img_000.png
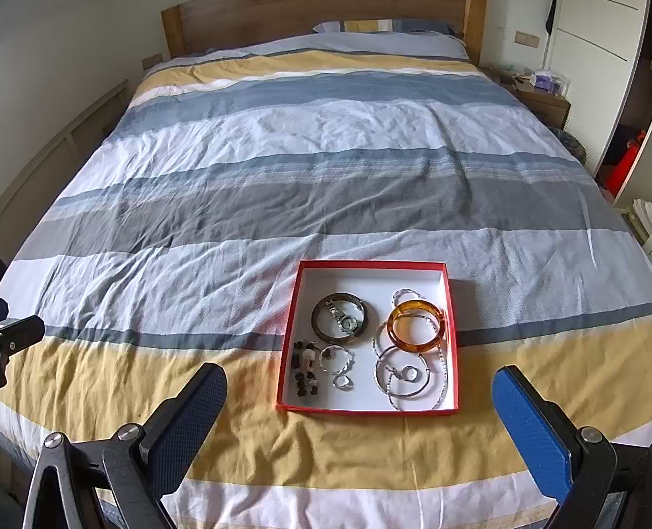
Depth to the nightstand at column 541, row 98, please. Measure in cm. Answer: about 124.9 cm
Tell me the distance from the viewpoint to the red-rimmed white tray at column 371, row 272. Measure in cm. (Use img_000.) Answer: about 44.2 cm
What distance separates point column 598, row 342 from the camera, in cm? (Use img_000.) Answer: about 32.1 cm
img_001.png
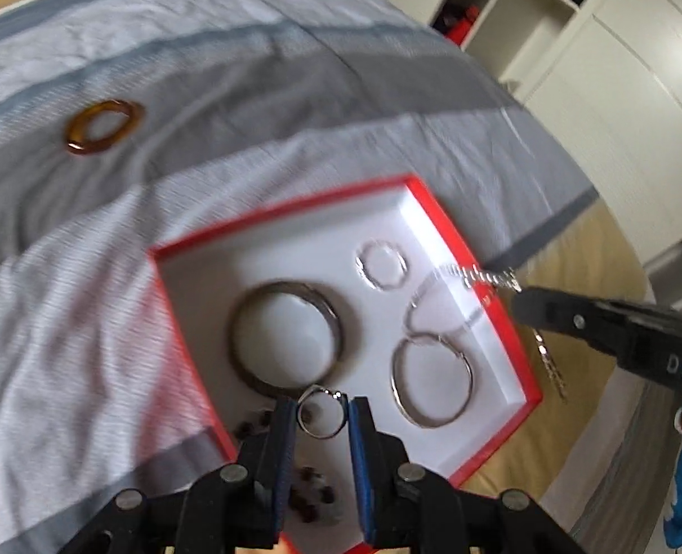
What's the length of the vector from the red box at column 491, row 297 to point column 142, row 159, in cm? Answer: about 29.6 cm
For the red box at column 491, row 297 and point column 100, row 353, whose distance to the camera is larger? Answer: the red box at column 491, row 297
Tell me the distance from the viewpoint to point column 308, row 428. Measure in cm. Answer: about 19.3 cm
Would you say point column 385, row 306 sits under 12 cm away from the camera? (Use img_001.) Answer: no
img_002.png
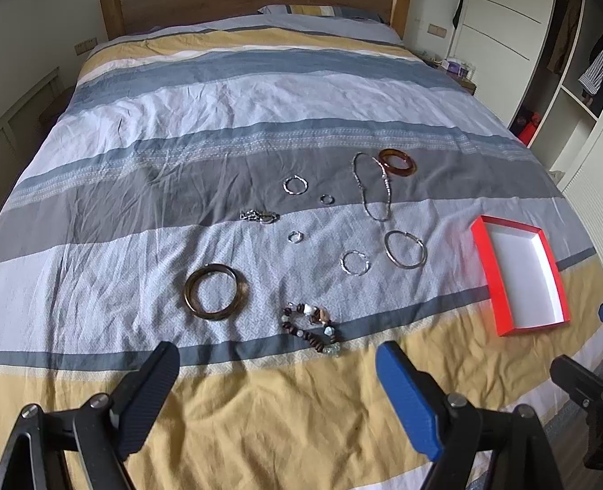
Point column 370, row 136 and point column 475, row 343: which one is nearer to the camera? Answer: point column 475, row 343
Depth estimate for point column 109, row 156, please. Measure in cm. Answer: about 47.1 cm
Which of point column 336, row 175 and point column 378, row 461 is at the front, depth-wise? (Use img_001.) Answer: point column 378, row 461
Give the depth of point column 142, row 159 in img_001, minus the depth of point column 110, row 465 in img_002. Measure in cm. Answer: 20.1 cm
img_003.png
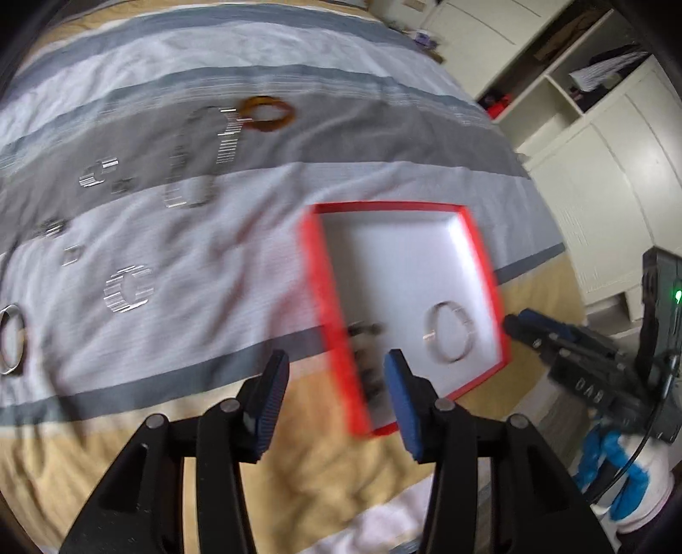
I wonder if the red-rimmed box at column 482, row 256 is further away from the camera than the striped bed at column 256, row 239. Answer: yes
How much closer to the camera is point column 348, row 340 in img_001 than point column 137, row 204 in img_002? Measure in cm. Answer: 16.6 cm
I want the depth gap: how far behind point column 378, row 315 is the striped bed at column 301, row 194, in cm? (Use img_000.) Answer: about 17.6 cm
